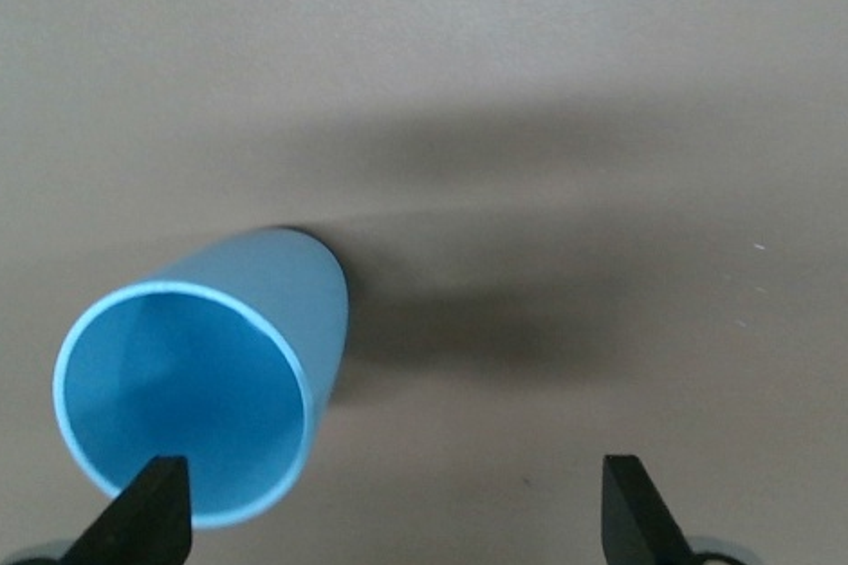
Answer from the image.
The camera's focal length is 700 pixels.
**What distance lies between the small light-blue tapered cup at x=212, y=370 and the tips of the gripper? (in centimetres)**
Roughly 14.1 centimetres

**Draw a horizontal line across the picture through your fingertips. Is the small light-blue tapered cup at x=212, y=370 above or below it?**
Above

